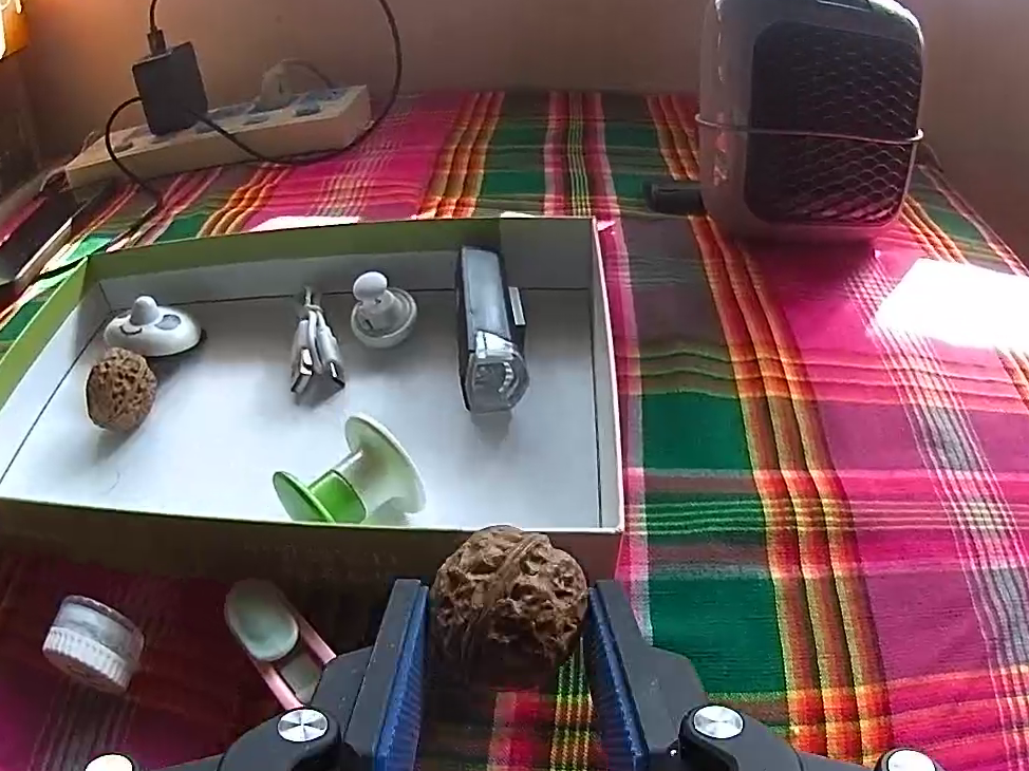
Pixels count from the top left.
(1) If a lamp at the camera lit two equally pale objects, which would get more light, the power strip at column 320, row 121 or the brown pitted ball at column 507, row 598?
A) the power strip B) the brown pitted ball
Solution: B
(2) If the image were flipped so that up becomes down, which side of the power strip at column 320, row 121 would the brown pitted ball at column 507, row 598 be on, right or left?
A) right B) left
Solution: A
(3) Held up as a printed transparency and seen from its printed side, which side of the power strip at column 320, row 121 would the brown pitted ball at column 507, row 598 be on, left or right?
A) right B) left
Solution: A
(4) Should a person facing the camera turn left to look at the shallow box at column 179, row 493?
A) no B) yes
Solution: A
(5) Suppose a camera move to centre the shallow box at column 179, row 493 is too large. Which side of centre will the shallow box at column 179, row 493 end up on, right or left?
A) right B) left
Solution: A
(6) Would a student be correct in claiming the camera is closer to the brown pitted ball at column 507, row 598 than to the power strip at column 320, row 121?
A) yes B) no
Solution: A
